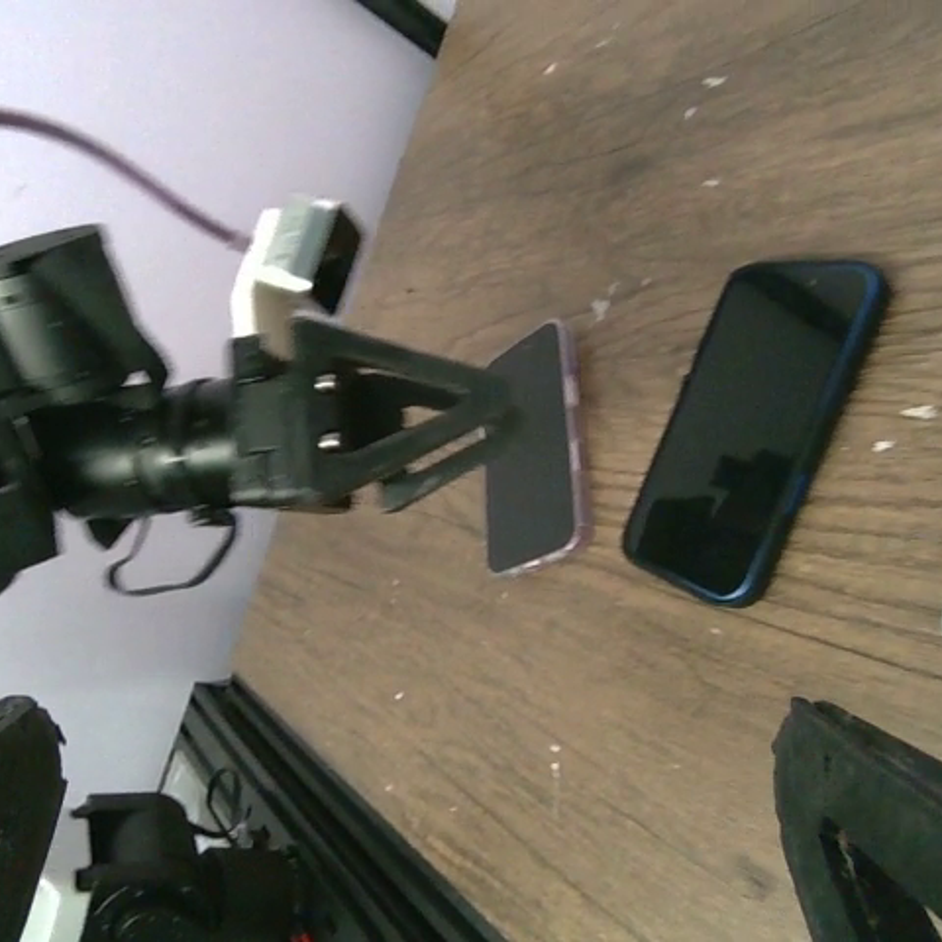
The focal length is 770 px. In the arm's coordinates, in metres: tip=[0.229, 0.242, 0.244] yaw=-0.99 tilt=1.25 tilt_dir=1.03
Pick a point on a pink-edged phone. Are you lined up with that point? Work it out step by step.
Pink-edged phone: pixel (536, 452)
Where the gripper would land if lowered vertically: right of the image
Error right in the image: about -0.166 m
Error up in the image: about 0.228 m
Image right, in the arm's axes = (cos(yaw), sin(yaw)) = (cos(-0.99), sin(-0.99)) = (0.549, -0.836)
Image up, in the arm's axes = (-sin(yaw), cos(yaw)) = (0.836, 0.549)
Move = error right * image right + error up * image up = -0.166 * (0.549, -0.836) + 0.228 * (0.836, 0.549) = (0.099, 0.264) m
Goal = tip + move = (0.229, 0.242) + (0.099, 0.264) = (0.328, 0.506) m
Distance to move = sqrt(0.099^2 + 0.264^2) = 0.282 m
Lined up (within 0.02 m)? 0.282 >= 0.02, so no
